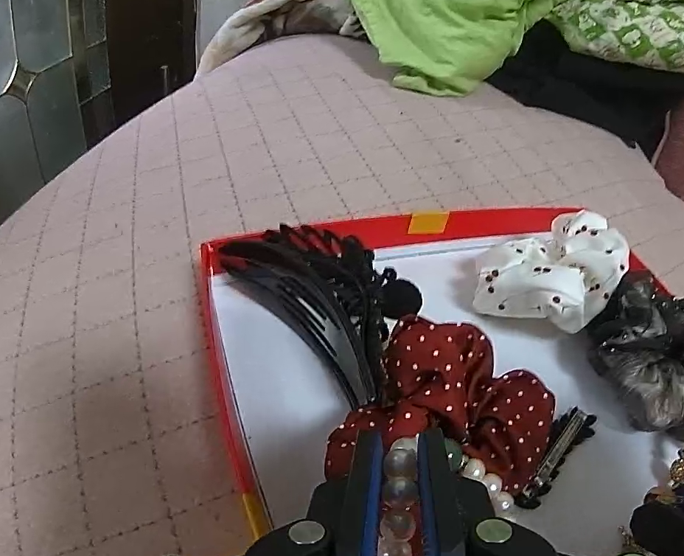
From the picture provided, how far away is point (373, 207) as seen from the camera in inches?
12.00

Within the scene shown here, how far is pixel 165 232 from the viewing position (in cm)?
26.0

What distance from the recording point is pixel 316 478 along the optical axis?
16.0 centimetres

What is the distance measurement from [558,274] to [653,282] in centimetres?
6.6

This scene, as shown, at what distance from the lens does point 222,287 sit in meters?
0.23

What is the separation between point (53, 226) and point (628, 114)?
24.97 inches

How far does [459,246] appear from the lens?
0.873ft

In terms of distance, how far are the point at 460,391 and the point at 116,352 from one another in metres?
0.16

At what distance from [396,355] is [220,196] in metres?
0.19

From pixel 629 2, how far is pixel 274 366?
59.7 cm

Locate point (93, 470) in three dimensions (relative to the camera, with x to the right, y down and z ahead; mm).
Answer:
(-104, 74, 152)

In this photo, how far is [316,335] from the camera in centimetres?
18.8

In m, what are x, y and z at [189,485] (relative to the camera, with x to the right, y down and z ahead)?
(-0.061, 0.077, 0.154)

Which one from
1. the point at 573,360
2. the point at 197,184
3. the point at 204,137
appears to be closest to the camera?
the point at 573,360

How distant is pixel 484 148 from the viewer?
15.21 inches

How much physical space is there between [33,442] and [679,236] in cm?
52.6

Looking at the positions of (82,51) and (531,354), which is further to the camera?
(82,51)

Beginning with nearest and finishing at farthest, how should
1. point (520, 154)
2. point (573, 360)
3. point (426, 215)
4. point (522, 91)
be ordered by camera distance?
point (573, 360), point (426, 215), point (520, 154), point (522, 91)

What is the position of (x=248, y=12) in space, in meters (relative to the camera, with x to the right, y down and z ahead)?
(-0.131, -0.346, 0.509)

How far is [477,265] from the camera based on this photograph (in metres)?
0.25

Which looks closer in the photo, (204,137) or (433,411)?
(433,411)

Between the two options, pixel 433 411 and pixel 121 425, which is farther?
pixel 121 425

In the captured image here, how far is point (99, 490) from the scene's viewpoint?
0.15 metres
